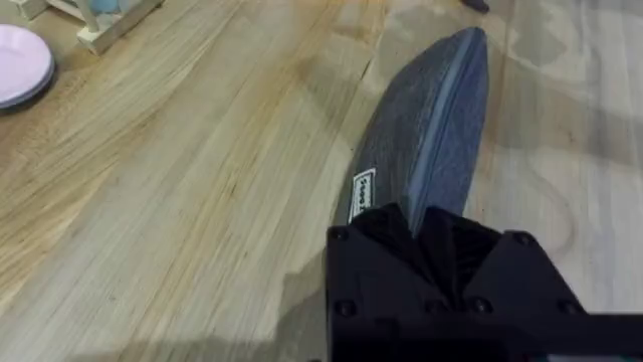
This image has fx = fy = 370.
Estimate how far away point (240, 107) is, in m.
0.30
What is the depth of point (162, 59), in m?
0.31
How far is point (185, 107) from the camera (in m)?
0.29
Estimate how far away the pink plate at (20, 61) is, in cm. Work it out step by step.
Real size ≈ 6.0 cm
Opposite edges: (28, 29), (28, 105)
Apparent size = 105 - 29 = 76 px
Depth = focal length · real size / apparent size = 370 · 6.0 / 76 = 29.2 cm
